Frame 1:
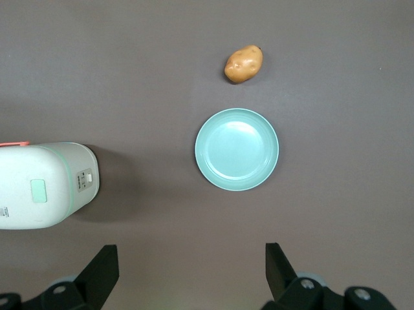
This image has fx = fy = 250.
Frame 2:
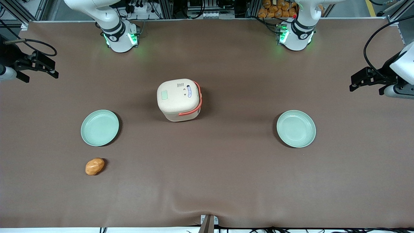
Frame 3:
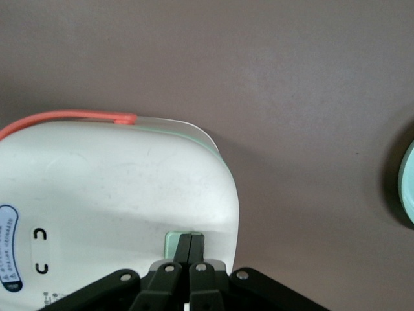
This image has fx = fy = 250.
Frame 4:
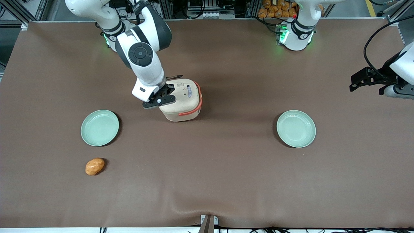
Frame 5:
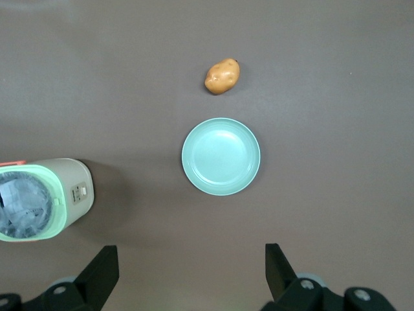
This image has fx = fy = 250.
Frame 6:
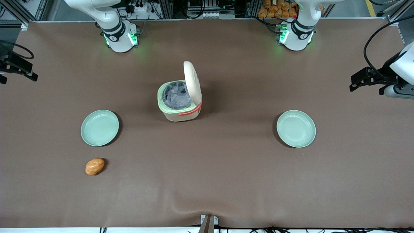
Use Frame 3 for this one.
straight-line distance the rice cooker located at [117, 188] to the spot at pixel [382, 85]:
14 inches
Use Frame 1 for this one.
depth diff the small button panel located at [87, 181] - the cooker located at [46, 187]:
4 inches
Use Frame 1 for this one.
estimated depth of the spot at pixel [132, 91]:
24 inches
